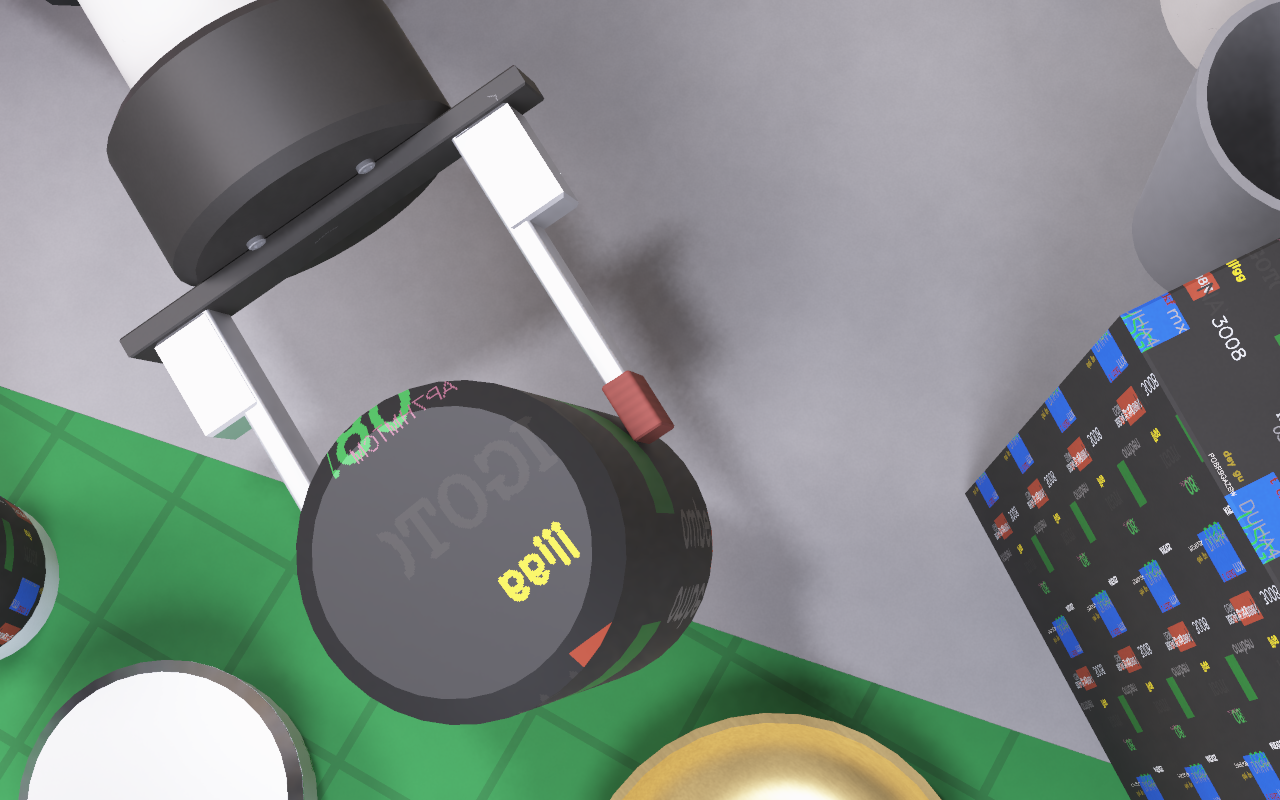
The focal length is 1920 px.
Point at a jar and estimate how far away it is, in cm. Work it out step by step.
Pixel: (497, 551)
Endpoints: (443, 381), (556, 700)
Apparent span = √((556 − 443)² + (700 − 381)²) = 338 px
Real span ≈ 7.3 cm
Depth = focal length × real span / apparent span = 1920 × 7.3 / 338 = 41.5 cm
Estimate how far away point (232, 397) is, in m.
0.485
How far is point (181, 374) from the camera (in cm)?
48.8
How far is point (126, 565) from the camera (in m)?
0.621
